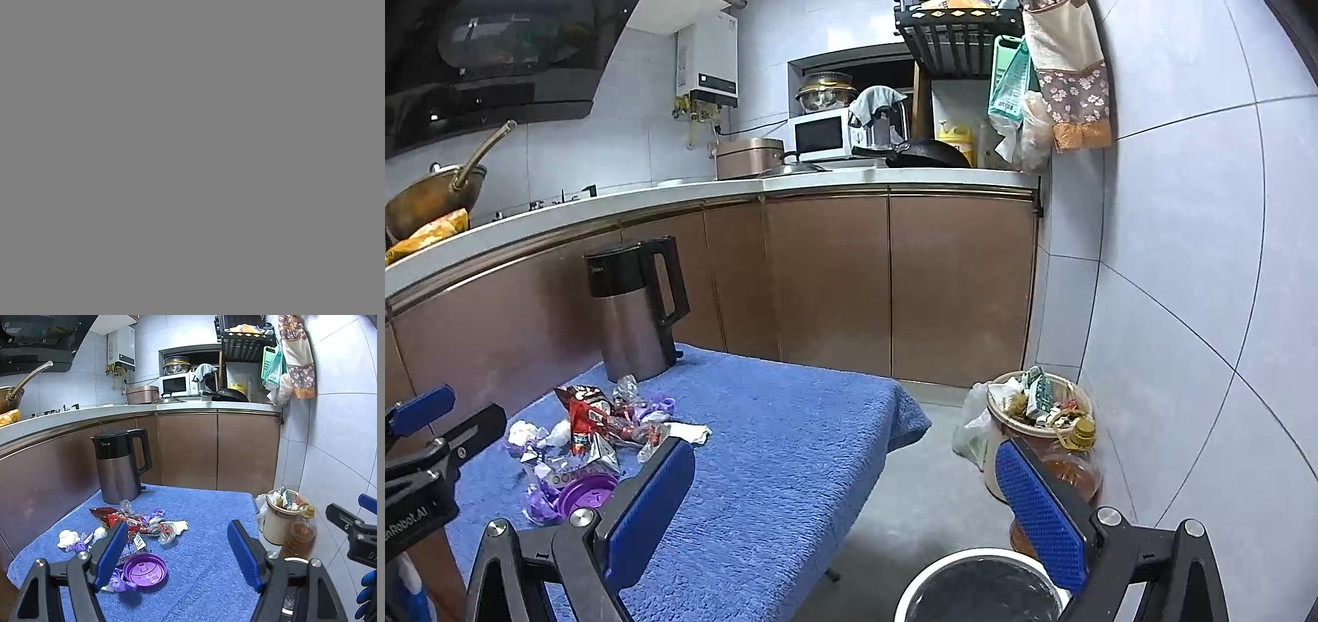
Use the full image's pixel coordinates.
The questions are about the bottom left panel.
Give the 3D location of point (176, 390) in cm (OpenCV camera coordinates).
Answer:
(-11.9, -81.9, 158.1)

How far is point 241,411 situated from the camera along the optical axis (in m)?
1.047

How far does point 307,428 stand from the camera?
806 millimetres

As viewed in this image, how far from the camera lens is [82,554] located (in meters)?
0.065

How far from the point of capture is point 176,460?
1.275 metres

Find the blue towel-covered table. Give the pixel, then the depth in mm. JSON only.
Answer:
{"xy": [202, 517], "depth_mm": 454}

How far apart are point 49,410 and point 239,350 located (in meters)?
1.511

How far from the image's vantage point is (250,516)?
17.22 inches

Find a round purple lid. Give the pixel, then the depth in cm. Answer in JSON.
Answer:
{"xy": [145, 573], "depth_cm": 26.8}

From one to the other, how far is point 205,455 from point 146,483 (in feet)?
1.533

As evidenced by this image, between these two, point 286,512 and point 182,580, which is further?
point 286,512

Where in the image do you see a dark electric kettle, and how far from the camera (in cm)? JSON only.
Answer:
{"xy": [120, 466], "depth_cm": 50.4}

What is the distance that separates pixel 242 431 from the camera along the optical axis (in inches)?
42.94

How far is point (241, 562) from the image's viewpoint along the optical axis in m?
0.083

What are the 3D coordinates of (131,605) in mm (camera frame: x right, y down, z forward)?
(-94, 235, 197)

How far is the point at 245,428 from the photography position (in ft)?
3.538

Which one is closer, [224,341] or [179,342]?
[224,341]

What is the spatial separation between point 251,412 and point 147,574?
1094 millimetres

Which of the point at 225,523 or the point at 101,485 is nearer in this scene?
the point at 225,523

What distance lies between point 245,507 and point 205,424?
2.559ft
